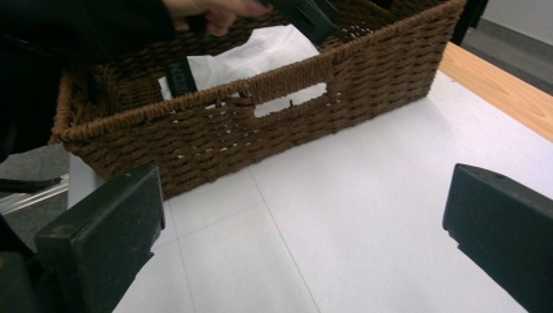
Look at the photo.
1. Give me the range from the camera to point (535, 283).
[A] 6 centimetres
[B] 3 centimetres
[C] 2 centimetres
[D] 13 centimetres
[A]
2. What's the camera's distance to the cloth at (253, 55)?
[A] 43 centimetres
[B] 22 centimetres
[A]
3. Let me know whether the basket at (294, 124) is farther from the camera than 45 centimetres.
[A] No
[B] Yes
[A]
